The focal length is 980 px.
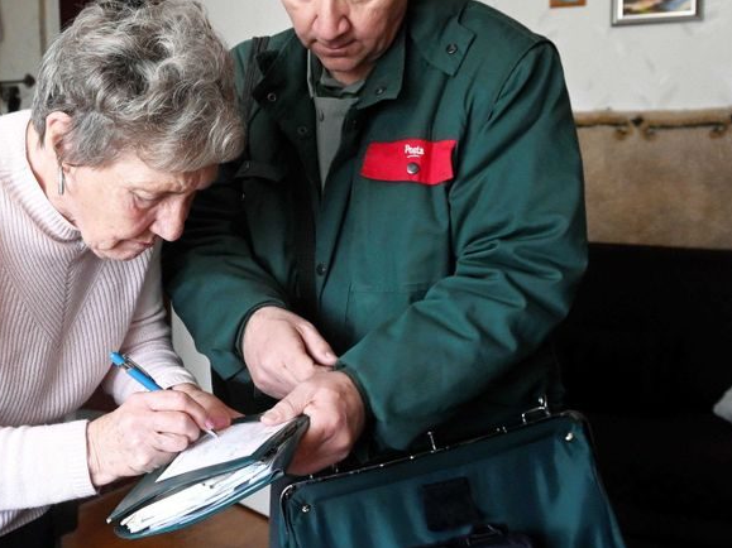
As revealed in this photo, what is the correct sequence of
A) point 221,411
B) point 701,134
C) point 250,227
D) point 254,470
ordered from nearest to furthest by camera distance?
point 254,470 → point 221,411 → point 250,227 → point 701,134

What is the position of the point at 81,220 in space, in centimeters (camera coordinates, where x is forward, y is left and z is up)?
(105, 31, 6)

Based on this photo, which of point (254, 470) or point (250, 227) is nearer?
point (254, 470)

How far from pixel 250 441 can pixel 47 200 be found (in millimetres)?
373

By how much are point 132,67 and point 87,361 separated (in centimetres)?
42

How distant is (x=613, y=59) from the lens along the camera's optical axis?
3.50 metres

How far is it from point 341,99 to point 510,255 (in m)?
0.30

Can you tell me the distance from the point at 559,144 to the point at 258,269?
15.3 inches

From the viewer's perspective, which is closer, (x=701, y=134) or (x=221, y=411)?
(x=221, y=411)

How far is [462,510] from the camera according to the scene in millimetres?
1120

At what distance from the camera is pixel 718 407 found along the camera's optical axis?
2.95 metres

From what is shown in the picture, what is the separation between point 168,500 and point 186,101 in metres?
0.39

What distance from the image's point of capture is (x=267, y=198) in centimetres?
125

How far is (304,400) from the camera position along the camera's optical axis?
1.01 metres

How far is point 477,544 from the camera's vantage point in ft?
3.60

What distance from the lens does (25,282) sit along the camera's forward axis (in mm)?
1067

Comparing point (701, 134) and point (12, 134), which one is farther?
point (701, 134)

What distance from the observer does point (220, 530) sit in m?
3.14

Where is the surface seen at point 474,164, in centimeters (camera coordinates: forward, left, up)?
(112, -12, 12)

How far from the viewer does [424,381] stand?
1.04 meters

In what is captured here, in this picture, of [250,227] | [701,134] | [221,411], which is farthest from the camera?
[701,134]

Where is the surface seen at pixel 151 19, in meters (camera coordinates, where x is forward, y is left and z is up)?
(0.97, 0.22, 0.26)

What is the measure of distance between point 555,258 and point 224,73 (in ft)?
1.35
